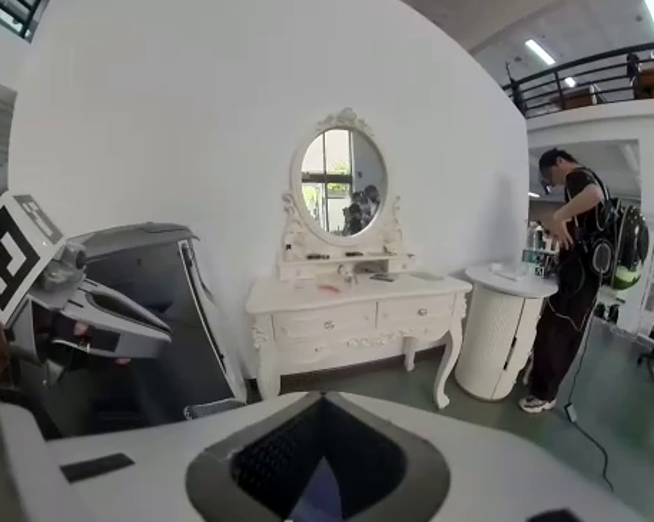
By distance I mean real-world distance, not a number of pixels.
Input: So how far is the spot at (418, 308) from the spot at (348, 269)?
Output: around 43.0 cm
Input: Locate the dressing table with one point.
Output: (354, 315)
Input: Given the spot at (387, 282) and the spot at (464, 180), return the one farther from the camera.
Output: the spot at (464, 180)
